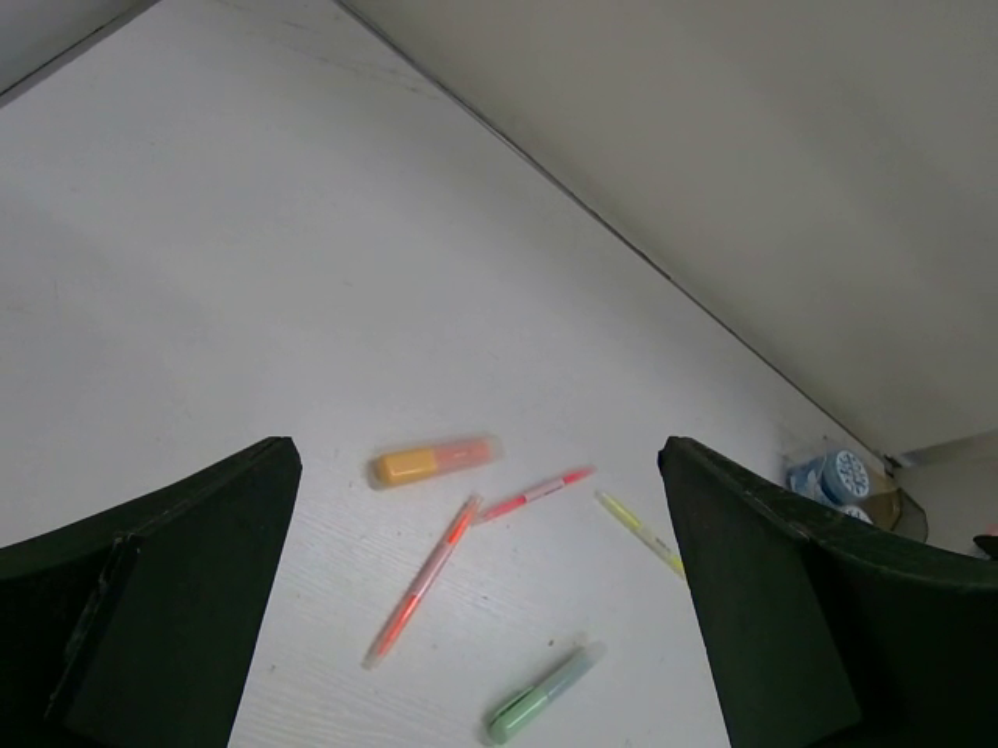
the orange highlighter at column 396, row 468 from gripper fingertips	32.0 centimetres
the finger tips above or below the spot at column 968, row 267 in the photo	below
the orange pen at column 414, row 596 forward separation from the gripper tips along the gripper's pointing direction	7.6 centimetres
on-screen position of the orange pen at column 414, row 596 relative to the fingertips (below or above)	below
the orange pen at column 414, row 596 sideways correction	left: 5.8 centimetres
